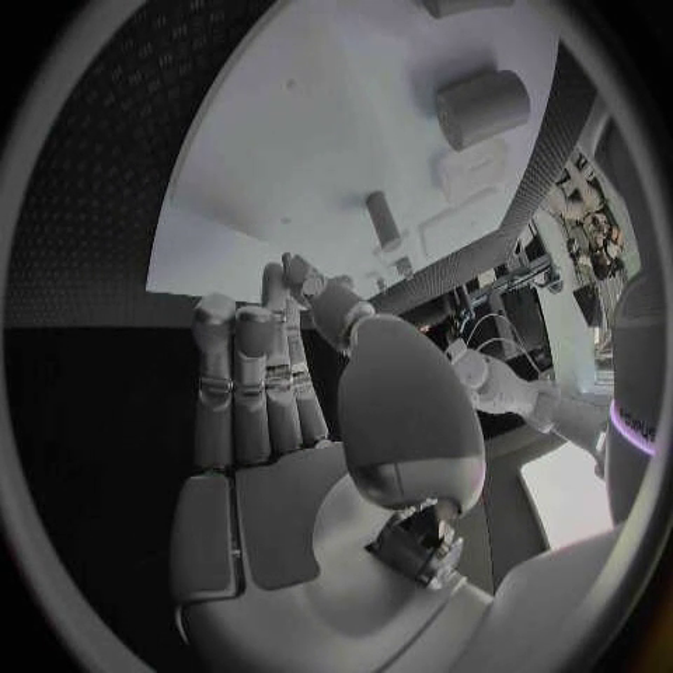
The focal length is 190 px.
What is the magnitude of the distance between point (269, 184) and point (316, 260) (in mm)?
106

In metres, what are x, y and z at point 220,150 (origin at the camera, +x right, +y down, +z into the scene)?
(-0.059, -0.079, 0.071)

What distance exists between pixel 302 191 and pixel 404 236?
151 mm

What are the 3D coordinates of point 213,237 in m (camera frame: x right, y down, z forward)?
(-0.091, -0.061, 0.122)

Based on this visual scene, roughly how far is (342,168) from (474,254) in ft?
1.41

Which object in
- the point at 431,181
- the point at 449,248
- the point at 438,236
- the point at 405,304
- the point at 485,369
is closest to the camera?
the point at 431,181

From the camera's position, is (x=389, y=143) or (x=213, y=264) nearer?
(x=389, y=143)

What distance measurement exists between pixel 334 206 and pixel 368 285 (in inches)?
7.97

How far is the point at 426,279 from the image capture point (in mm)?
433

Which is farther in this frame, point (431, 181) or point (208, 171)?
point (431, 181)

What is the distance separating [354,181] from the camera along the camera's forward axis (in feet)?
0.41

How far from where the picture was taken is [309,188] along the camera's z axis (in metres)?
0.12

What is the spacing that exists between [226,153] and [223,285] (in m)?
0.13

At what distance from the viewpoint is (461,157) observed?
0.11 metres

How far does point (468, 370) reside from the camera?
1.159 ft

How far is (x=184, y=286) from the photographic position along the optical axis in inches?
6.01

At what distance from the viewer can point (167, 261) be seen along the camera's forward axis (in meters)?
0.12

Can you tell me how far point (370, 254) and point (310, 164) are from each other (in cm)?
15.1

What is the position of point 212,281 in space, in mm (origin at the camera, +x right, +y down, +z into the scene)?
(-122, -45, 167)

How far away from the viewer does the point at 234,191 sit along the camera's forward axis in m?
0.10

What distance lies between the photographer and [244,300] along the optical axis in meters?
0.22

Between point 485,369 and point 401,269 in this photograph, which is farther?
point 485,369

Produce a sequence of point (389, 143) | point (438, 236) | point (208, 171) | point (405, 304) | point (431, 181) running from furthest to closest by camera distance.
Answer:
point (405, 304)
point (438, 236)
point (431, 181)
point (389, 143)
point (208, 171)
